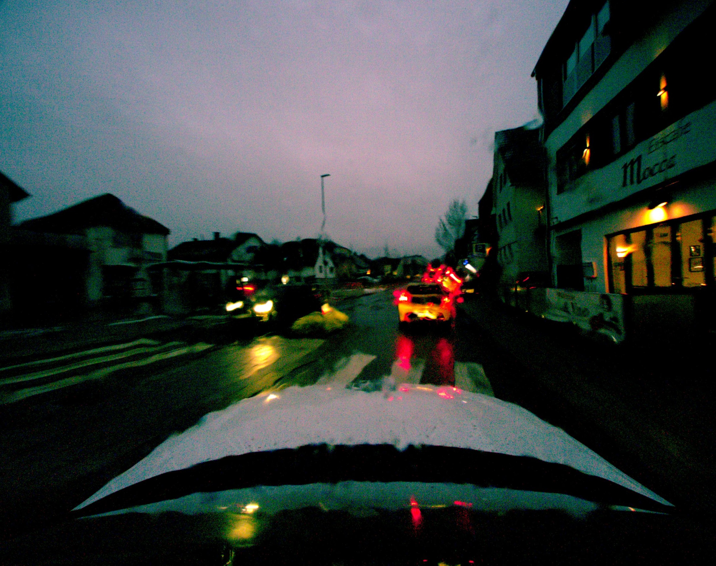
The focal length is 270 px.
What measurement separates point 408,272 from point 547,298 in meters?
71.3

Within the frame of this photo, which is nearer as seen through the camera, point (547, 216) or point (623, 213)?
point (623, 213)

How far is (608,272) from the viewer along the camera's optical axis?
8286mm

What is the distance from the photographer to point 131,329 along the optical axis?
8612 mm

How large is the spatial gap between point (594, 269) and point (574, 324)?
4.22 m

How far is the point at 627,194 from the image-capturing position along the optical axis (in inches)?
286

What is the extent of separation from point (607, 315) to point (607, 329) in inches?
9.8

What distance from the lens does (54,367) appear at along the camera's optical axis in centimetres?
500

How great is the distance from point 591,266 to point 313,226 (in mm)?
9281

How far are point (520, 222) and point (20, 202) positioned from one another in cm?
3027

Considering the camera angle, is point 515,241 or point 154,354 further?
point 515,241

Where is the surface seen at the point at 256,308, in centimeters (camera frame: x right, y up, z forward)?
(-357, -90, 899)

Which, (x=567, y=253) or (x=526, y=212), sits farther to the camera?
(x=526, y=212)

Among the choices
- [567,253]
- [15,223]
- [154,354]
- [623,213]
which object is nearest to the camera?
[154,354]

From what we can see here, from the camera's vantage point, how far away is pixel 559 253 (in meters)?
11.2

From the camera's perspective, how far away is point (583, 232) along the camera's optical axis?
30.3 feet

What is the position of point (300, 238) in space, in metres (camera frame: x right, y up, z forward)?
(-12.41, 8.37, 52.92)

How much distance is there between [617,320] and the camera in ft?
15.0

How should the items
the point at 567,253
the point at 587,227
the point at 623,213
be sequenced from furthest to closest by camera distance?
the point at 567,253 → the point at 587,227 → the point at 623,213

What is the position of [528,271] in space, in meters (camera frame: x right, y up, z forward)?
(10.09, 0.60, 16.35)

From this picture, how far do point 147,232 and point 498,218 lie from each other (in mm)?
30128

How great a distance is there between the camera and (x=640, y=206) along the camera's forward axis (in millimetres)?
6870

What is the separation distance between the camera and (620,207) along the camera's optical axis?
756cm
